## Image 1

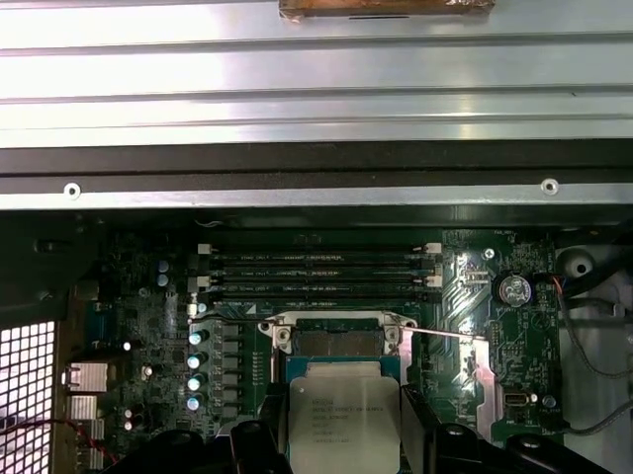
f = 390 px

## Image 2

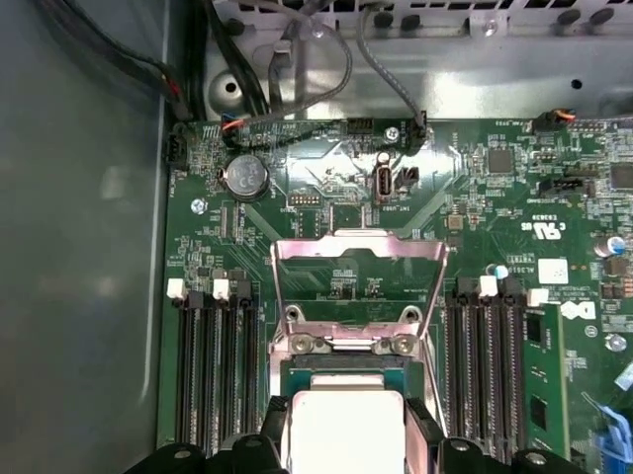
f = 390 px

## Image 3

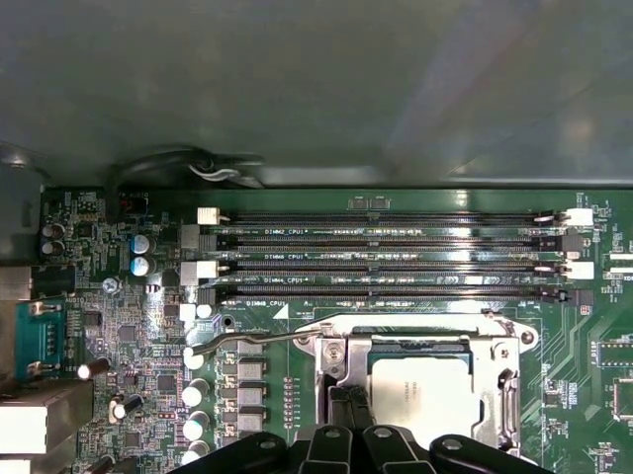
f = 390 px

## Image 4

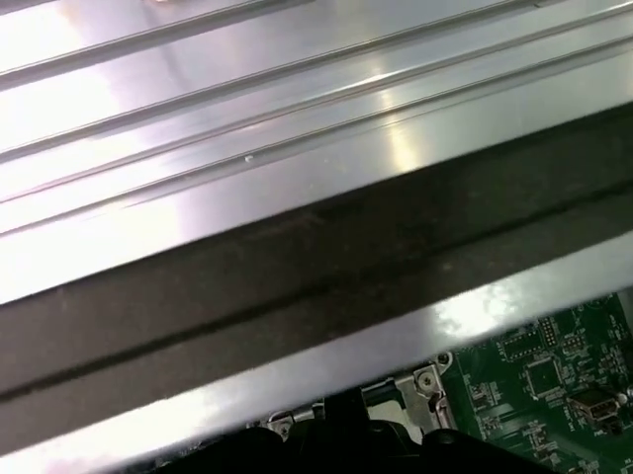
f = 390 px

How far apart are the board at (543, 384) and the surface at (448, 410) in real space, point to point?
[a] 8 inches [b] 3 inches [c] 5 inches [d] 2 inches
d
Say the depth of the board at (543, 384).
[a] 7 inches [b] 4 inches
a
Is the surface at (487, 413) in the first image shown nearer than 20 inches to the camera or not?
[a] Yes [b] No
a
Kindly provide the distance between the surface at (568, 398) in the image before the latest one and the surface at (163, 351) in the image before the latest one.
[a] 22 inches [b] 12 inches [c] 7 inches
c
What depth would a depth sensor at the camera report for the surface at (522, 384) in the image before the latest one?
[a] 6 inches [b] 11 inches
a
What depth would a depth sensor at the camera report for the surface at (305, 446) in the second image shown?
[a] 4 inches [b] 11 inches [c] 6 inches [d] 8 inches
c
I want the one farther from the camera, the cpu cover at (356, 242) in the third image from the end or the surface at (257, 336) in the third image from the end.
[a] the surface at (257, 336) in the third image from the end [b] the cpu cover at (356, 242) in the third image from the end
a
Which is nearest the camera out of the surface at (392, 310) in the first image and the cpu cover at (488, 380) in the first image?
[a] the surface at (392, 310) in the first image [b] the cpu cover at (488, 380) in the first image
b
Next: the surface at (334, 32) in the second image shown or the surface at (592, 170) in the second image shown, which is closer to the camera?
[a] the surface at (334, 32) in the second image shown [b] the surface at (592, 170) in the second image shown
b
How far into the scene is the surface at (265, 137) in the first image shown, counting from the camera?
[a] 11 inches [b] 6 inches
a
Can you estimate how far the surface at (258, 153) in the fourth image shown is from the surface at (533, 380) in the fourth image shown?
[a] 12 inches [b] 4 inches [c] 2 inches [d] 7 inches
d
